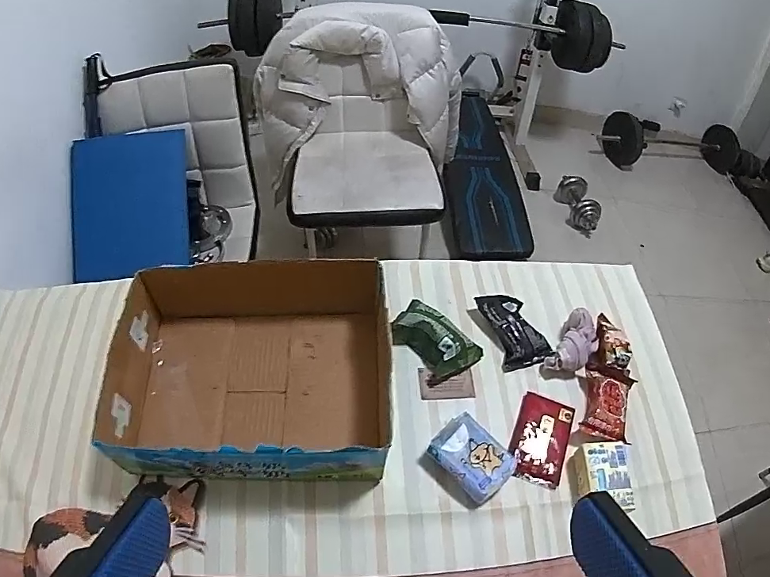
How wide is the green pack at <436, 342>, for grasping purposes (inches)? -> Approx. 2.6 inches
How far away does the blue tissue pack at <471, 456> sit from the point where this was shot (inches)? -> Approx. 22.6 inches
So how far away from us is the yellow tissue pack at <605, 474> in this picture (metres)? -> Approx. 0.558 metres
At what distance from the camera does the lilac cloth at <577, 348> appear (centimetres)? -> Approx. 63.3 centimetres
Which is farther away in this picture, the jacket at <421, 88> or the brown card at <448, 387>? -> The jacket
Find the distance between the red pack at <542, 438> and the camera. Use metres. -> Approx. 0.594 metres
